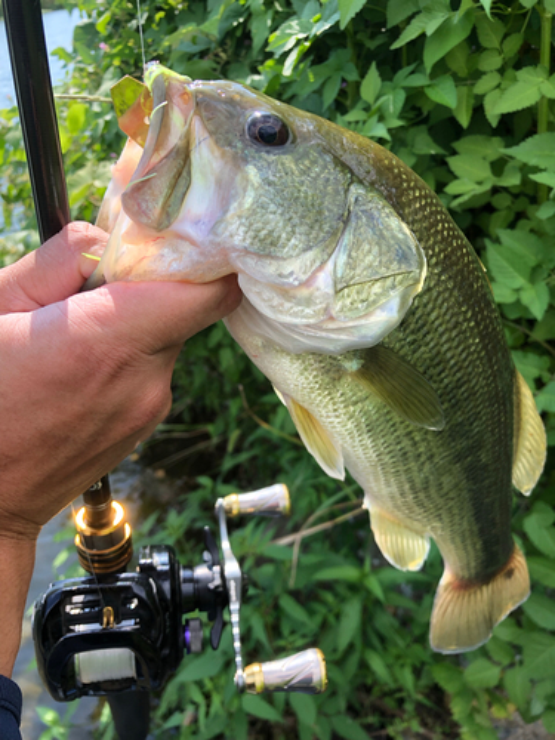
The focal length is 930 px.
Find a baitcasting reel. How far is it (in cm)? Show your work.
Pixel: (151, 607)
Edge pixels: (33, 616), (320, 651)
Apparent size = √((320 − 33)² + (651 − 616)²) = 289 px
Actual size ≈ 11.5 cm
Distance from the camera = focal length × actual size ÷ apparent size = 930 × 11.5 ÷ 289 = 37.0 cm
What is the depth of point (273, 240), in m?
0.308
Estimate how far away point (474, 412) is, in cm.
39.0
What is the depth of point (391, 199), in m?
0.331
